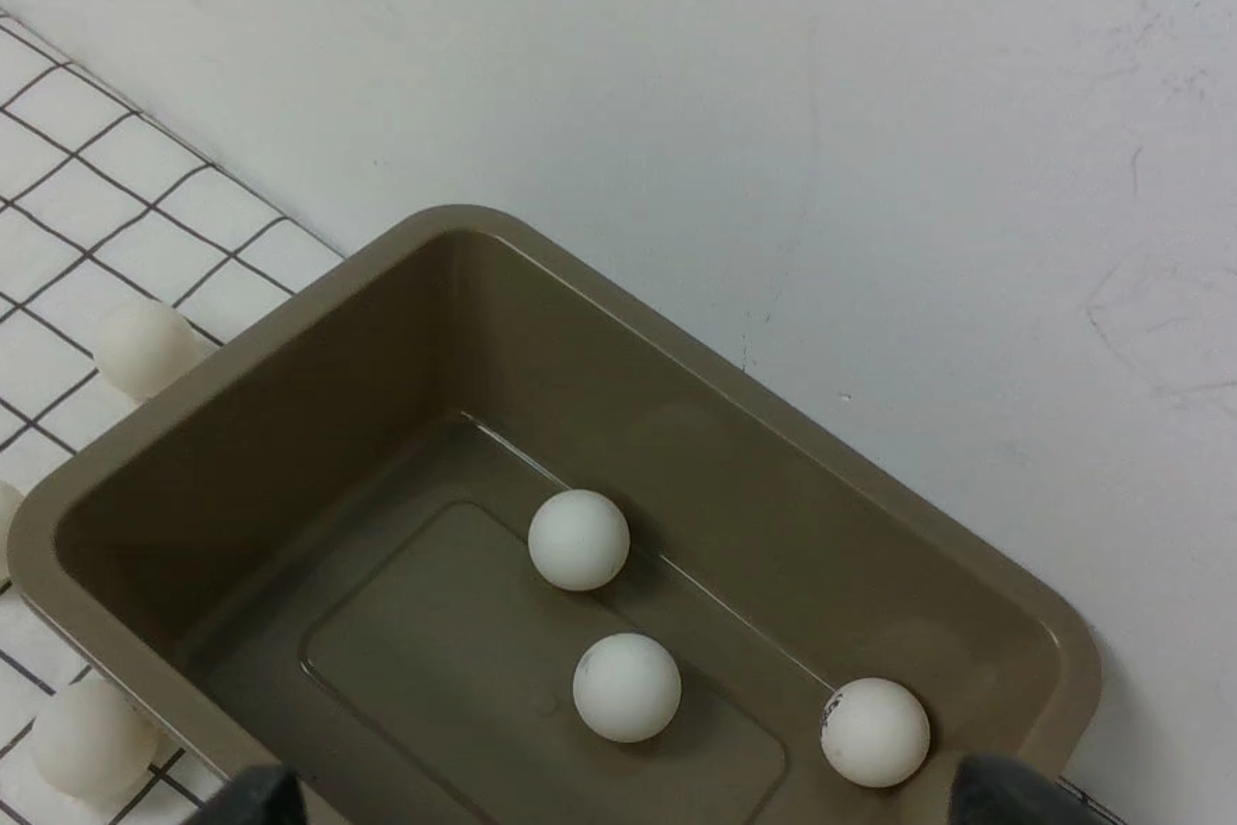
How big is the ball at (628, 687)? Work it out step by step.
Physical size ~ 4.0 cm
Edges: (573, 687), (681, 687)
Size in pixels = 681 - 573 = 108 px
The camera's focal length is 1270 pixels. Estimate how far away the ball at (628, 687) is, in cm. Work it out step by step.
Distance = focal length * physical size / size in pixels = 1270 * 4.0 / 108 = 47.0 cm
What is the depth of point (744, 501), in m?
0.49
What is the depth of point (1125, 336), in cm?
36.6
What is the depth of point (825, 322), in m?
0.44
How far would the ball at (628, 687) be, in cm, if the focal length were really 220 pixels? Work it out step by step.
Distance = focal length * physical size / size in pixels = 220 * 4.0 / 108 = 8.1 cm
